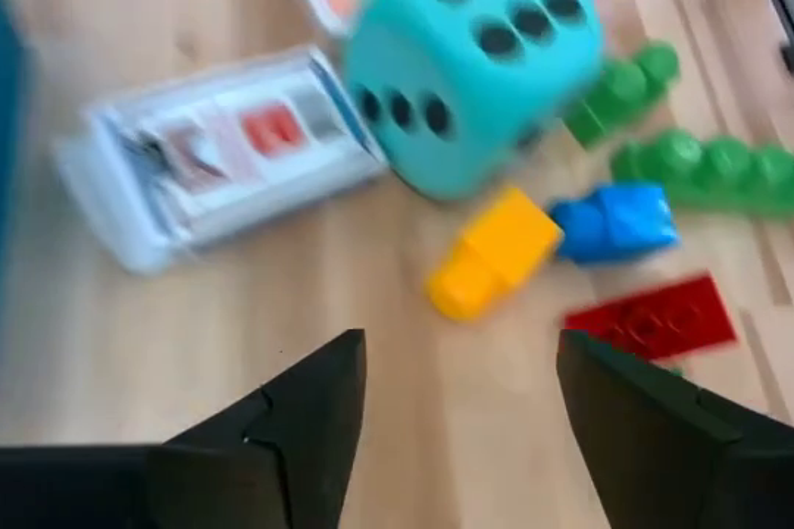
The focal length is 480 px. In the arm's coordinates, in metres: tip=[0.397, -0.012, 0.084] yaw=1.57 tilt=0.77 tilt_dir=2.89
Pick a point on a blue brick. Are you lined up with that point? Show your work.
Blue brick: at (610, 222)
Going straight down, the gripper lands at: (399, 401)
Offset right in the image ≈ 0.092 m
Offset up in the image ≈ 0.078 m
Image right, in the arm's axes = (cos(yaw), sin(yaw)) = (cos(1.57), sin(1.57)) = (0.001, 1.000)
Image up, in the arm's axes = (-sin(yaw), cos(yaw)) = (-1.000, 0.001)
Move = offset right * image right + offset up * image up = 0.092 * (0.001, 1.000) + 0.078 * (-1.000, 0.001) = (-0.078, 0.092) m
Goal = tip + move = (0.397, -0.012) + (-0.078, 0.092) = (0.319, 0.080) m
Distance to move = sqrt((-0.078)^2 + 0.092^2) = 0.121 m
Lined up (within 0.02 m)? 0.121 >= 0.02, so no
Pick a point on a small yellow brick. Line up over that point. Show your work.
Small yellow brick: at (493, 253)
Going straight down, the gripper lands at: (399, 401)
Offset right in the image ≈ 0.033 m
Offset up in the image ≈ 0.055 m
Image right, in the arm's axes = (cos(yaw), sin(yaw)) = (cos(1.57), sin(1.57)) = (0.001, 1.000)
Image up, in the arm's axes = (-sin(yaw), cos(yaw)) = (-1.000, 0.001)
Move = offset right * image right + offset up * image up = 0.033 * (0.001, 1.000) + 0.055 * (-1.000, 0.001) = (-0.055, 0.033) m
Goal = tip + move = (0.397, -0.012) + (-0.055, 0.033) = (0.342, 0.021) m
Distance to move = sqrt((-0.055)^2 + 0.033^2) = 0.064 m
Lined up already (within 0.02 m)? 0.064 >= 0.02, so no
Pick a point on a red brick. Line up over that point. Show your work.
Red brick: at (653, 318)
Going straight down, the gripper lands at: (399, 401)
Offset right in the image ≈ 0.109 m
Offset up in the image ≈ 0.034 m
Image right, in the arm's axes = (cos(yaw), sin(yaw)) = (cos(1.57), sin(1.57)) = (0.001, 1.000)
Image up, in the arm's axes = (-sin(yaw), cos(yaw)) = (-1.000, 0.001)
Move = offset right * image right + offset up * image up = 0.109 * (0.001, 1.000) + 0.034 * (-1.000, 0.001) = (-0.034, 0.109) m
Goal = tip + move = (0.397, -0.012) + (-0.034, 0.109) = (0.363, 0.097) m
Distance to move = sqrt((-0.034)^2 + 0.109^2) = 0.114 m
Lined up already (within 0.02 m)? 0.114 >= 0.02, so no
